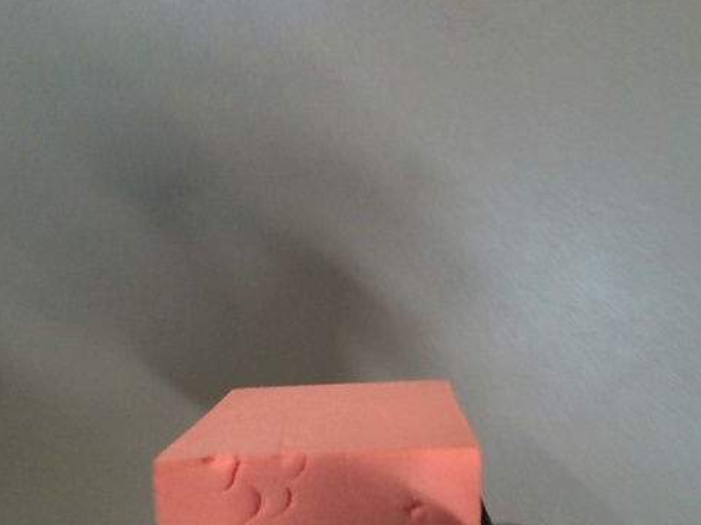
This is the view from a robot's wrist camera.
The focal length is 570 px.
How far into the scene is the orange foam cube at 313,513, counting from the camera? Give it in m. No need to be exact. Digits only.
0.10
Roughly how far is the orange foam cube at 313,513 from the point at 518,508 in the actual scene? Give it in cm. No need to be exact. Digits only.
17
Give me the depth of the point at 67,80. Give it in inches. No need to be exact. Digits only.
10
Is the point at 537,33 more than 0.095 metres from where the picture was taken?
Yes
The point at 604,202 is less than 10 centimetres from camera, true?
No
